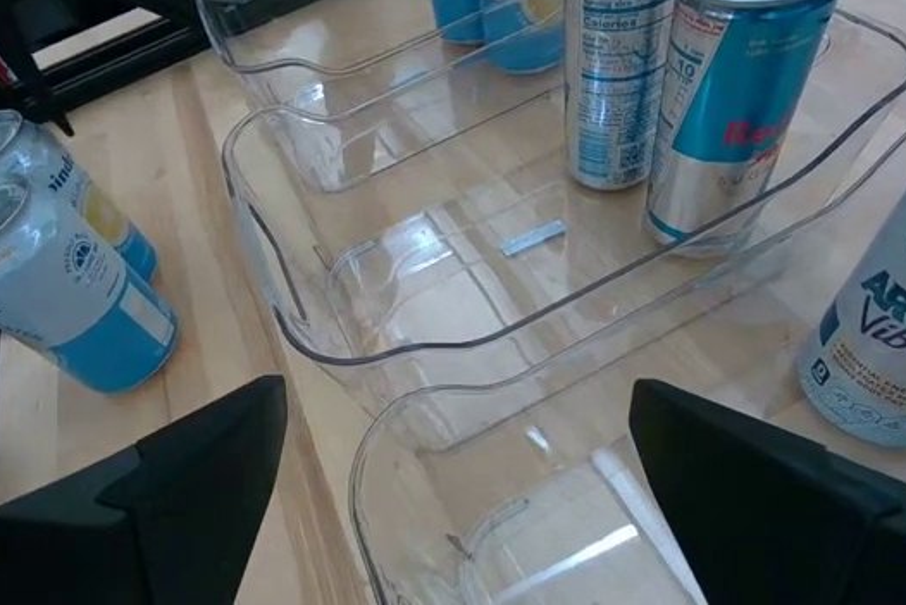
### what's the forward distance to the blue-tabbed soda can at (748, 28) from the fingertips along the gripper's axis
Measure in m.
The blue-tabbed soda can at (748, 28) is 0.119 m ahead.

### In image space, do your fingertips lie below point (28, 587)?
No.

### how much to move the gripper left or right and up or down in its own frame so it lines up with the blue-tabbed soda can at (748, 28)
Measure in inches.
The sideways and vertical offset from the gripper's axis to the blue-tabbed soda can at (748, 28) is 4.2 in right and 3.0 in up.

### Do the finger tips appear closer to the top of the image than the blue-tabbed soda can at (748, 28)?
No.

